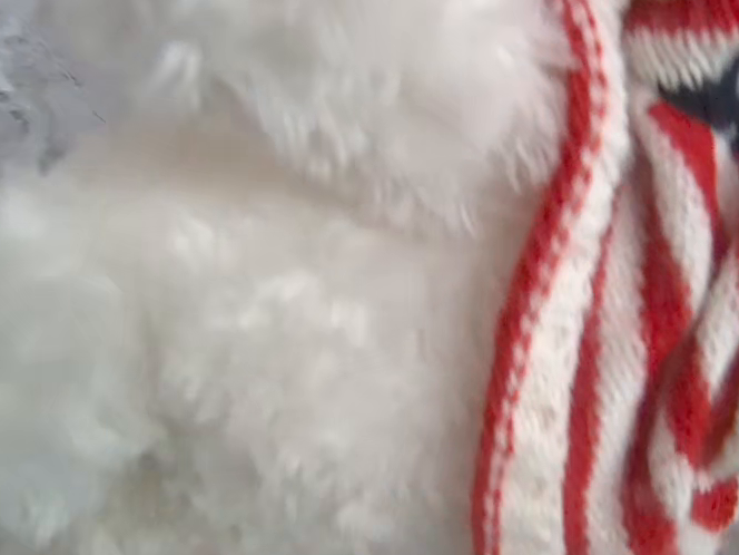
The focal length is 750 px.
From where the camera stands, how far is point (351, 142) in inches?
3.94

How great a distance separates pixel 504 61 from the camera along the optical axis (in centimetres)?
9.5

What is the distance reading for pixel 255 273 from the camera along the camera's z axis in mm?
110

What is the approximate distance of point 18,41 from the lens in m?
0.421

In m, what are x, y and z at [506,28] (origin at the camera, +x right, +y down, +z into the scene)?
(0.018, -0.030, 0.095)

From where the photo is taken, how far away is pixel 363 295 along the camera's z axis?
0.356ft

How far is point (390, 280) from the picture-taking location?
107mm

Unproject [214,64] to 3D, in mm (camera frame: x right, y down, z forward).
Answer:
(-19, -26, 101)

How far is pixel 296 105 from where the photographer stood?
10.0 centimetres

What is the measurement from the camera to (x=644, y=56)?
10.1 cm

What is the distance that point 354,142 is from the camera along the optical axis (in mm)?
100
